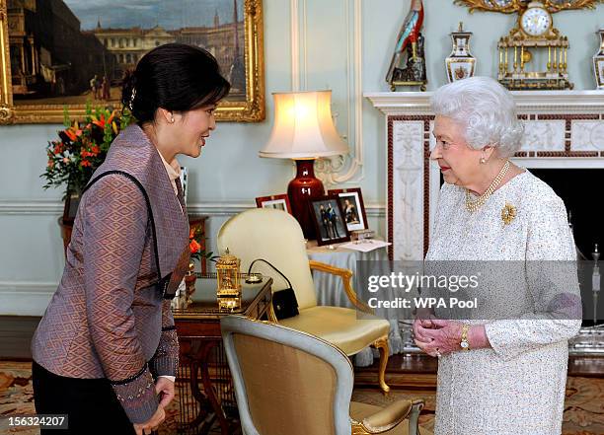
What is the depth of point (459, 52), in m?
4.93
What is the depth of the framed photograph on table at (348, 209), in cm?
497.3
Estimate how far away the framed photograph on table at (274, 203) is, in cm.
480.5
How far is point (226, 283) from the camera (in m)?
3.04
